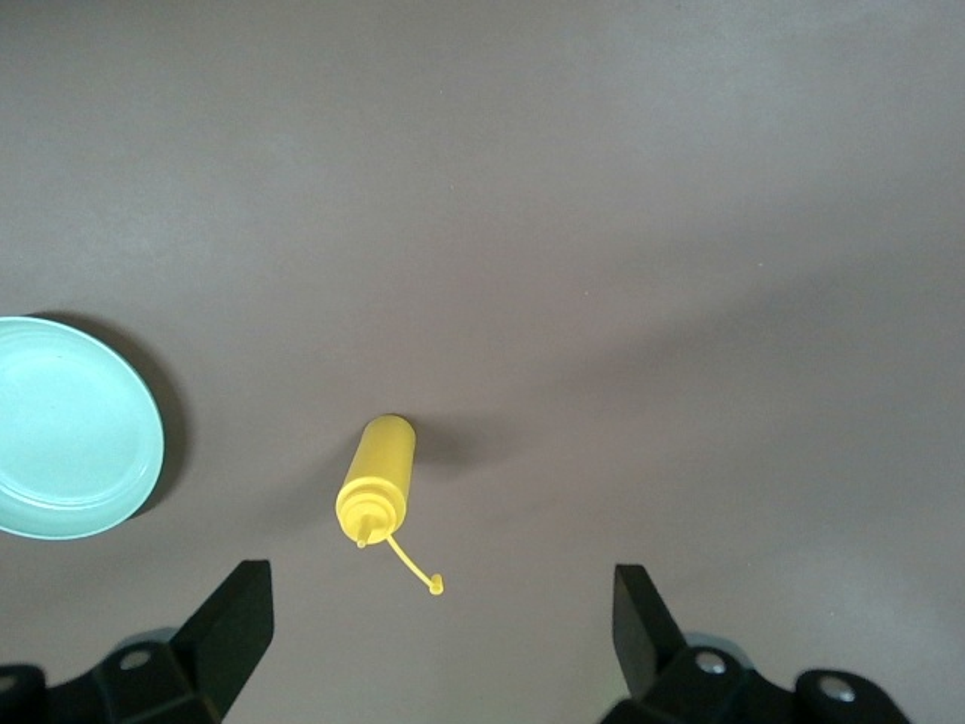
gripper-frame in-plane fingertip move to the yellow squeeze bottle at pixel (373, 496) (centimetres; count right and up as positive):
(-6.2, -5.4)
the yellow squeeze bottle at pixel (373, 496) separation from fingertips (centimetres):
23.6
